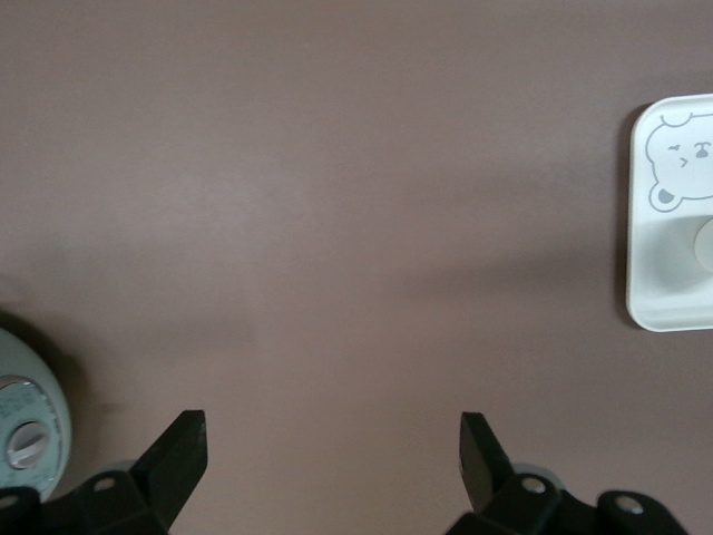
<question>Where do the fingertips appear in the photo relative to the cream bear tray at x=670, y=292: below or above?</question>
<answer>The fingertips appear below the cream bear tray at x=670, y=292 in the photo.</answer>
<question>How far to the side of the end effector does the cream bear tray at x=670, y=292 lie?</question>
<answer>Around 32.0 cm right.</answer>
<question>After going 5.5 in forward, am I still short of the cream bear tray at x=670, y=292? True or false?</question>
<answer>True</answer>
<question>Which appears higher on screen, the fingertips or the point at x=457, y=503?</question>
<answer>In the image, the fingertips appear higher than the point at x=457, y=503.</answer>
